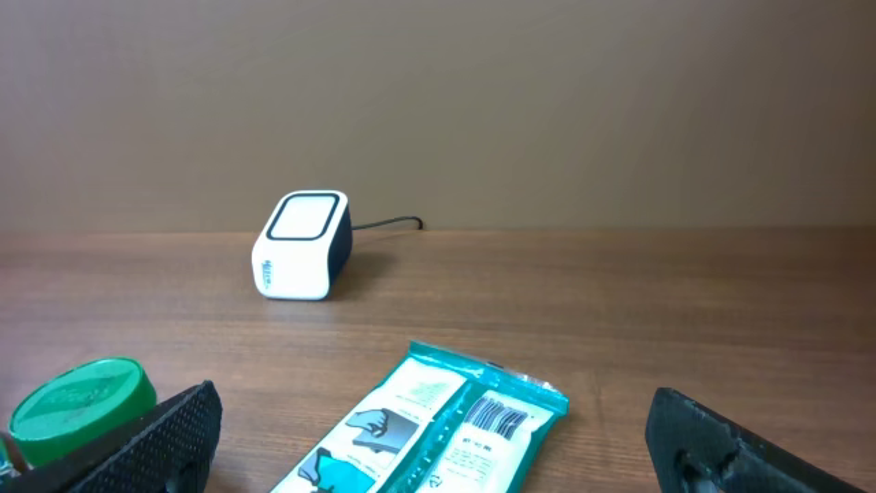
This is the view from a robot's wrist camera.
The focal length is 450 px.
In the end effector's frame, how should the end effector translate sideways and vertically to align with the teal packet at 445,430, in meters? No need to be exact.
Right: 0.01m and down: 0.16m.
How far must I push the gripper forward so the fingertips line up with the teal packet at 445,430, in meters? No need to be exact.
About 0.14m.
